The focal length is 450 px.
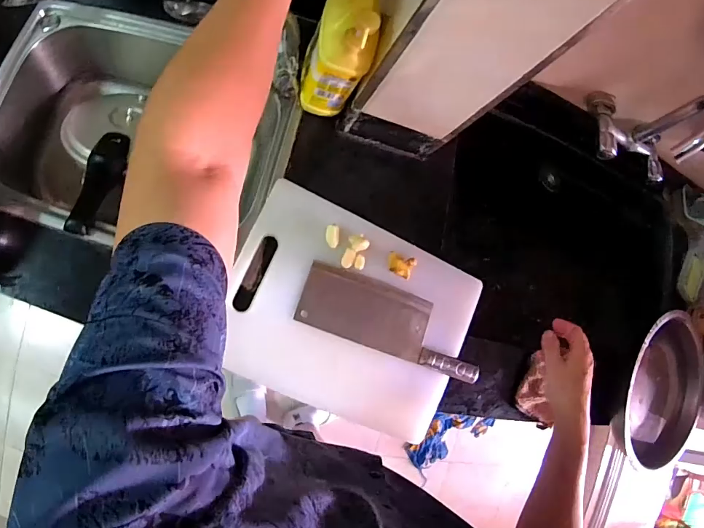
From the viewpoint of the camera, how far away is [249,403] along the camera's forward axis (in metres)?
1.22

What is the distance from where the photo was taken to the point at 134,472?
140 millimetres

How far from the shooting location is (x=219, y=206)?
277mm

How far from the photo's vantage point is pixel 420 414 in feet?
2.08

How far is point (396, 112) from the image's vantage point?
0.58 metres

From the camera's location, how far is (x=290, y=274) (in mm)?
614

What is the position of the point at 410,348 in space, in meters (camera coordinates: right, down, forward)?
(0.086, 0.121, 0.632)

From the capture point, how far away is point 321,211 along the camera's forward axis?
625 mm

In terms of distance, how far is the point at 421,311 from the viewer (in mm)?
646

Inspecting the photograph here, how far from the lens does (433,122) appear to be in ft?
1.92

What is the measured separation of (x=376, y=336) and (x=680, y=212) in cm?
84.0

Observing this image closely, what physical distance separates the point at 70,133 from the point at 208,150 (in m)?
0.54

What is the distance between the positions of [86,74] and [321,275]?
0.63 meters

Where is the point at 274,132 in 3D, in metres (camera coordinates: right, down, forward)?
(-0.118, -0.203, 0.664)

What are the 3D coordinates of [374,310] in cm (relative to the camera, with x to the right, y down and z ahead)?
(3.2, 6.5, 62.8)

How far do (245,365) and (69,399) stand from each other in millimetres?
427
